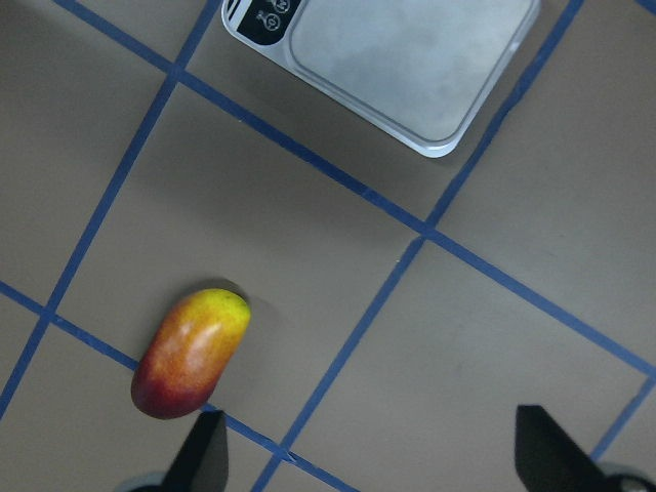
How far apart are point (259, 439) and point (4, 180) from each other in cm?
31.1

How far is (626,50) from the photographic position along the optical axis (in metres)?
0.367

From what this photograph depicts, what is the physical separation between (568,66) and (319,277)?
25.9 centimetres

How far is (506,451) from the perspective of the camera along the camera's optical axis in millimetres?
420

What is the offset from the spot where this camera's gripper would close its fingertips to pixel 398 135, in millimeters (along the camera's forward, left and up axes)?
(191, -37, 140)

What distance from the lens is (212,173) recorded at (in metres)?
0.391

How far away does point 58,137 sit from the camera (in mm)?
391

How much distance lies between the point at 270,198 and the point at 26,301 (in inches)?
9.19

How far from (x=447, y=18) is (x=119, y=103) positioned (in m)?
0.262

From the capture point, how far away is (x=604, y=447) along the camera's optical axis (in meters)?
0.417

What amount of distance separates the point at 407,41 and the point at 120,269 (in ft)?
0.965

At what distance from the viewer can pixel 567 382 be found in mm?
409

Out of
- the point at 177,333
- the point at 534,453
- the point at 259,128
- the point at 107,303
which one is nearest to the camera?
the point at 534,453

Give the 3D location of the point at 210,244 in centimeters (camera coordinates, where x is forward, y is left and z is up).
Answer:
(40.1, 10.1, 0.3)

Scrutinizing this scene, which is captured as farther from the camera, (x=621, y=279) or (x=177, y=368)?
(x=621, y=279)

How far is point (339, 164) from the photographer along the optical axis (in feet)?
1.268

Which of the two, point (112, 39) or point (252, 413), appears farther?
point (252, 413)

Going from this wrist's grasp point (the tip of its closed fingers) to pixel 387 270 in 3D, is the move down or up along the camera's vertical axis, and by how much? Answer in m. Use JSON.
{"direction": "up", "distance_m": 0.039}

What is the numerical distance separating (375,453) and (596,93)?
35.2 cm

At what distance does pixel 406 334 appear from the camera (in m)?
0.407

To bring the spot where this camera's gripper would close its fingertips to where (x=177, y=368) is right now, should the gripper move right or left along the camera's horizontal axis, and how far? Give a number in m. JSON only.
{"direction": "left", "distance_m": 0.129}

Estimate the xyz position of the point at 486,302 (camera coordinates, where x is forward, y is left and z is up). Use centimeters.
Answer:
(40.1, -13.1, -4.6)

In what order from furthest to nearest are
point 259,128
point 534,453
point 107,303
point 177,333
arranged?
point 107,303 → point 259,128 → point 177,333 → point 534,453

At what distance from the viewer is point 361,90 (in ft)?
1.126

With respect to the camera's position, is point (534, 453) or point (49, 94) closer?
point (534, 453)

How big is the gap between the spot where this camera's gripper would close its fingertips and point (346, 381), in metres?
0.262

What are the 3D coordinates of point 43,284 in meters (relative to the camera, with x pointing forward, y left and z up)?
(0.410, 0.248, -0.032)
